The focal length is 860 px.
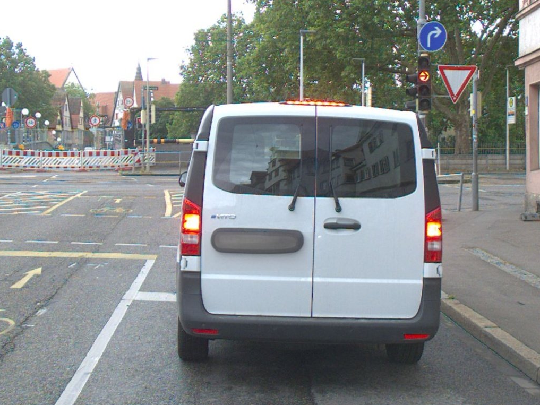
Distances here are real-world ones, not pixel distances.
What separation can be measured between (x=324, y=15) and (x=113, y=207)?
23.9m

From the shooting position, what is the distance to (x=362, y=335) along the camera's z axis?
18.6 feet

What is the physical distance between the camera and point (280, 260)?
18.6 feet

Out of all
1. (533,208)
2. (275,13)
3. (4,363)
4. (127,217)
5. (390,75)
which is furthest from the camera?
(390,75)

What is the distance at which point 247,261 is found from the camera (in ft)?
18.7

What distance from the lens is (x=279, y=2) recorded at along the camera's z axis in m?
44.2

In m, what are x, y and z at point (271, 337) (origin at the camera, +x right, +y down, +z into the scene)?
(0.01, 0.84, 5.64)

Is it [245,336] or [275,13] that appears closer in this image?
[245,336]

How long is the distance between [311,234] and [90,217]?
12954mm

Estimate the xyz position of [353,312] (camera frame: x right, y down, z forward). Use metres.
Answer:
(0.56, 0.70, 5.73)

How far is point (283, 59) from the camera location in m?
49.1

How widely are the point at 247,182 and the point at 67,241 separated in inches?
345

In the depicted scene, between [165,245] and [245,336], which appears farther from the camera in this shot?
[165,245]

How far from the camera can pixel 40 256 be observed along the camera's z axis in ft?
39.6

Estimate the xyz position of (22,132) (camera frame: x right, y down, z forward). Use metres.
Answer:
(-14.95, -4.03, 51.71)

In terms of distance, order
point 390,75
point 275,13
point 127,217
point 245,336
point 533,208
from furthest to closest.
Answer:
point 390,75, point 275,13, point 533,208, point 127,217, point 245,336

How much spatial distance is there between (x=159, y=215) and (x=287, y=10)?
26.8 m

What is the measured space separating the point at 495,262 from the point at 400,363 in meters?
5.86

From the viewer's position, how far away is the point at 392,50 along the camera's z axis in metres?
50.6

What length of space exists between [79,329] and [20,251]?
534cm

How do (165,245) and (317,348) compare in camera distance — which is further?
(165,245)

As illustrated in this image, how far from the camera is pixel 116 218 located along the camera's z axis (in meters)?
17.9

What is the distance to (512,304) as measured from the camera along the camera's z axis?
857cm
